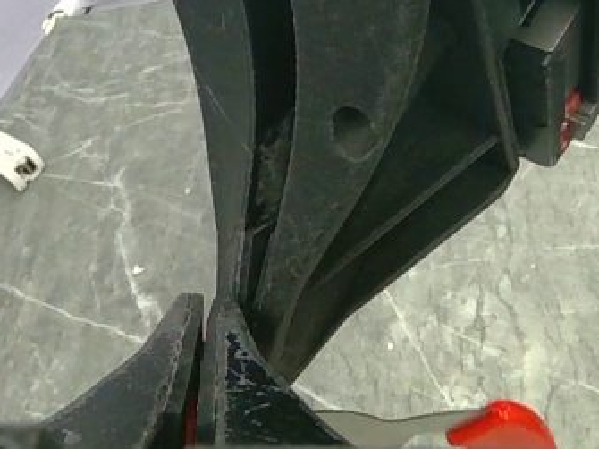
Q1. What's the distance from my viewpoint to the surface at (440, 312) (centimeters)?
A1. I'd estimate 42.3cm.

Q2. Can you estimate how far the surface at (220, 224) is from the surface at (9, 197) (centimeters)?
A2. Roughly 54.0cm in a straight line.

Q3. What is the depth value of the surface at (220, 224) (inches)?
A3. I'd say 5.6in.

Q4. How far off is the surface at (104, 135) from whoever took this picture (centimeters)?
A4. Close to 63.3cm.

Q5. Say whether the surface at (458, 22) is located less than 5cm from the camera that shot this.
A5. nope

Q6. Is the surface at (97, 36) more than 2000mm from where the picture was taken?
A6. nope

